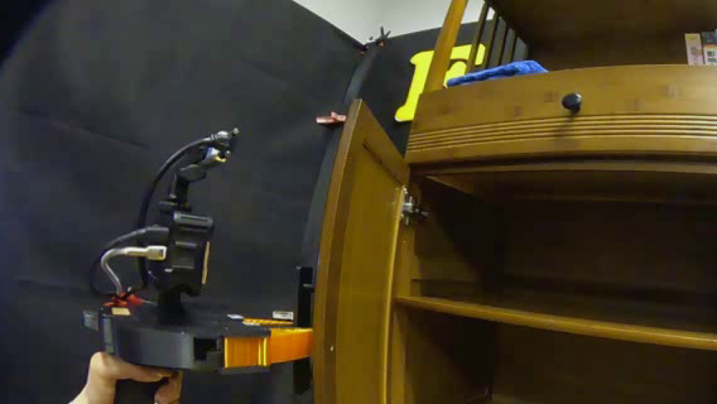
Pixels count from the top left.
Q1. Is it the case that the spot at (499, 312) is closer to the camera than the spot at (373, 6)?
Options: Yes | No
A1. Yes

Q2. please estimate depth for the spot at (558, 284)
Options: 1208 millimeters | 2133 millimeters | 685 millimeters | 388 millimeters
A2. 685 millimeters

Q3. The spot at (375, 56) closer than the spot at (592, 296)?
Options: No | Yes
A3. No

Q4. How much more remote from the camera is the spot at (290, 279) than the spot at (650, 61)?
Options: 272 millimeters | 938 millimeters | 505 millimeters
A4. 505 millimeters

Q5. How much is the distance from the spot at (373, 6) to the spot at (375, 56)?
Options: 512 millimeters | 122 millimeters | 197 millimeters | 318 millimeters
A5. 512 millimeters

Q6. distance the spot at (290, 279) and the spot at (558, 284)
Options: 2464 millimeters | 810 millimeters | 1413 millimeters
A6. 810 millimeters

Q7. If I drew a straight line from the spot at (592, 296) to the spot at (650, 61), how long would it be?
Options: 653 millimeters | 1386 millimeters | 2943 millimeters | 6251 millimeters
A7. 653 millimeters

